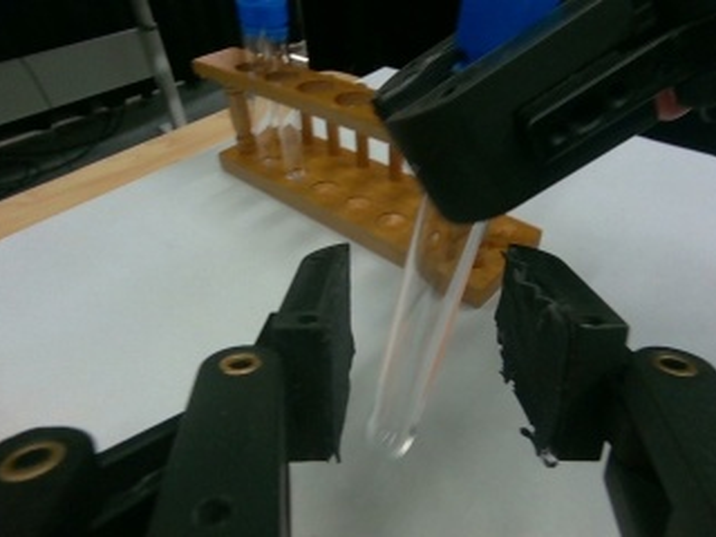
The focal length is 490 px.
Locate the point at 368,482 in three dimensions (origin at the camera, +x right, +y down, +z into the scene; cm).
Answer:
(0.4, 8.6, 19.5)

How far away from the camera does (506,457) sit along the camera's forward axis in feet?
0.651

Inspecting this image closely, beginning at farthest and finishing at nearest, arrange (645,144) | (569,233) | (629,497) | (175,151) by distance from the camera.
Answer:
1. (175,151)
2. (645,144)
3. (569,233)
4. (629,497)

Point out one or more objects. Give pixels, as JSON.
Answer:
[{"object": "clear tube", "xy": [417, 336]}]

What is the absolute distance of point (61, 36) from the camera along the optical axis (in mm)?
1725

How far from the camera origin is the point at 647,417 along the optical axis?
59mm

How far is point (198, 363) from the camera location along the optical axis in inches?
9.69

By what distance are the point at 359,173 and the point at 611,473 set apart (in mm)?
295

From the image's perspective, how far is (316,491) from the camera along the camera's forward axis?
0.194 metres

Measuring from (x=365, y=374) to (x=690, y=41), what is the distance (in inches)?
7.53

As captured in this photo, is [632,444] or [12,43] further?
[12,43]

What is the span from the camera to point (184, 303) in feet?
0.915

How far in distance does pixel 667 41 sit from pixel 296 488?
18.9cm

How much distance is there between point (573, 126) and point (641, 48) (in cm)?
1.5

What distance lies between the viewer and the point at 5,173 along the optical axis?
1.667 m

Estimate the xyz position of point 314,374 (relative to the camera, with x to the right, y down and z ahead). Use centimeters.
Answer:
(-0.7, 1.7, 7.7)

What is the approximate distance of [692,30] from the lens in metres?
0.068

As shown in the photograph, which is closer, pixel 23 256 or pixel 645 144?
pixel 23 256
